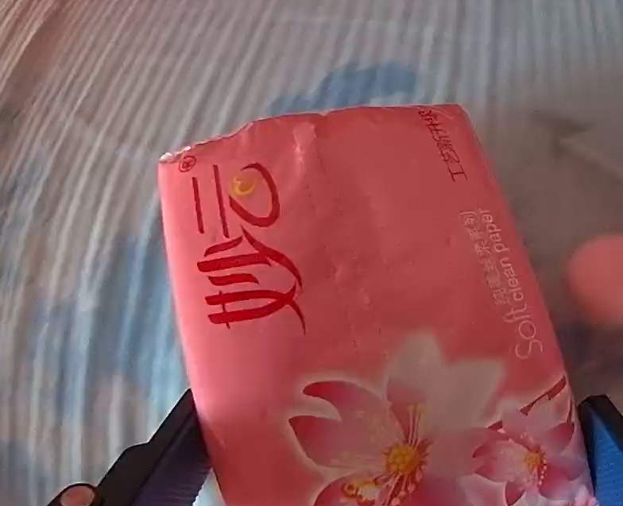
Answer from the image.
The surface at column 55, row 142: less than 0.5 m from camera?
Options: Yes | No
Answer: Yes
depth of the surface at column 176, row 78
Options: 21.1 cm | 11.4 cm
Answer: 21.1 cm
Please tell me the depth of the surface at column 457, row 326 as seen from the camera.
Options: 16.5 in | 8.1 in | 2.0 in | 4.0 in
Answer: 4.0 in
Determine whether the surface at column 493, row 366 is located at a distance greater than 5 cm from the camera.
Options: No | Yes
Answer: Yes
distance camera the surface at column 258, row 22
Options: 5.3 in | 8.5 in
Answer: 8.5 in
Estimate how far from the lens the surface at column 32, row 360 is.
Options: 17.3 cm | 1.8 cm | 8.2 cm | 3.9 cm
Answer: 17.3 cm
